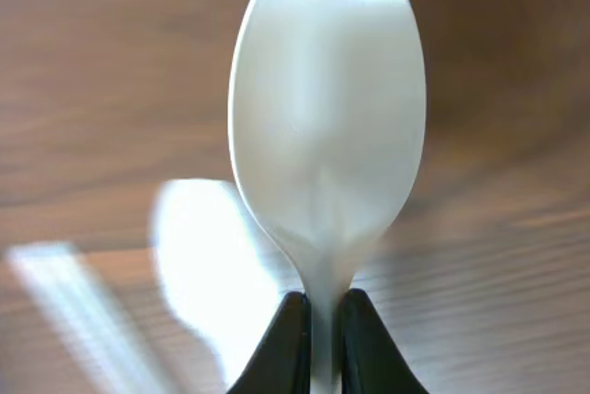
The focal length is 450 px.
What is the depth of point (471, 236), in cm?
15.7
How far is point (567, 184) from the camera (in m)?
0.149
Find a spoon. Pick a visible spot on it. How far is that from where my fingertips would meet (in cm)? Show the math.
Where the fingertips would meet: pixel (316, 327), depth ≈ 9.5 cm
Spoon: pixel (328, 63), depth ≈ 8.2 cm
Forward = object depth - fingertip depth = 8.2 - 9.5 = -1.3 cm
Right of the fingertips ≈ 0.2 cm
Down from the fingertips ≈ -5.3 cm
Straight-line distance = √(forward² + right² + down²) = √((-1.3)² + 0.2² + (-5.3)²) = 5.5 cm
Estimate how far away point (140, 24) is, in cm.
18.3
